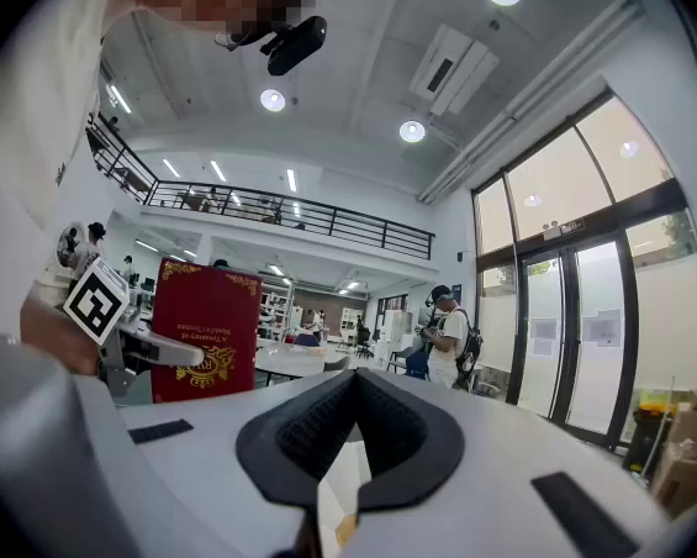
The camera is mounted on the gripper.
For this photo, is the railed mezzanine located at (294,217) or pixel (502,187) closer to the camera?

The nearer one is pixel (502,187).

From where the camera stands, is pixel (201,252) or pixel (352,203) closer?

Pixel (201,252) is closer to the camera.

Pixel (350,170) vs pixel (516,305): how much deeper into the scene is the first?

Around 2.22 metres deeper.

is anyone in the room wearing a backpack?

Yes, the person standing near the glass doors has one on.

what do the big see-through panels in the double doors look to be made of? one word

Glass

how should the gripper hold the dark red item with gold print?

Grip it squarely across its thin edge with steady, moderate pressure so it doesn't slip or get its cover scuffed.

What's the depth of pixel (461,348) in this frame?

I'd estimate 1.50 metres.

